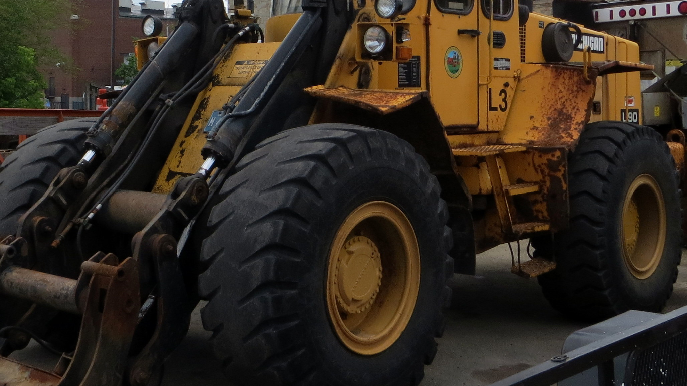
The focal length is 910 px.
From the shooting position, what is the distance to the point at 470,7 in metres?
6.08

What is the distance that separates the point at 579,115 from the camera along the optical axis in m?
7.02

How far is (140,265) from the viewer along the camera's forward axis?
409 cm

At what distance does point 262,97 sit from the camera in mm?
4863

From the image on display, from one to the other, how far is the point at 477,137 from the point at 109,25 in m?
56.5

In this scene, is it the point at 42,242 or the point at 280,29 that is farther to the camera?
the point at 280,29

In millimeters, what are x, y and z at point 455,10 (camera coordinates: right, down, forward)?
(738, -1203, 5978)

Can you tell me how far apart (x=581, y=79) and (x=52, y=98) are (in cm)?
4088

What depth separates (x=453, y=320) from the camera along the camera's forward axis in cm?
694

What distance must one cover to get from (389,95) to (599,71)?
2.79 meters

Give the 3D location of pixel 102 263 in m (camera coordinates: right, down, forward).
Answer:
(-1.05, 0.31, 3.98)

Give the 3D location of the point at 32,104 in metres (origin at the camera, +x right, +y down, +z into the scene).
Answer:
(-10.04, -2.84, 29.03)

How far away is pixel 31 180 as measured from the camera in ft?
17.4

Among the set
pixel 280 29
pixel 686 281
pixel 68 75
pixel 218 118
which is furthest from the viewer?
pixel 68 75

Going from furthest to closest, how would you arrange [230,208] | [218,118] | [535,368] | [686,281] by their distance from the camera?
[686,281], [218,118], [230,208], [535,368]

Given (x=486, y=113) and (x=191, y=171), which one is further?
(x=486, y=113)

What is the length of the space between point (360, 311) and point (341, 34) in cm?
171

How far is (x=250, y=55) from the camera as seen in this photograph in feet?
18.5

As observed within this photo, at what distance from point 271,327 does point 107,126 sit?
5.90 ft

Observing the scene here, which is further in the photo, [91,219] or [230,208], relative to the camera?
[91,219]

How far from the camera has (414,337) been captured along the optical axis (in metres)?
4.77

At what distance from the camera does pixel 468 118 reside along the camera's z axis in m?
6.16

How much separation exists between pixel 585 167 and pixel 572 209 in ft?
1.01
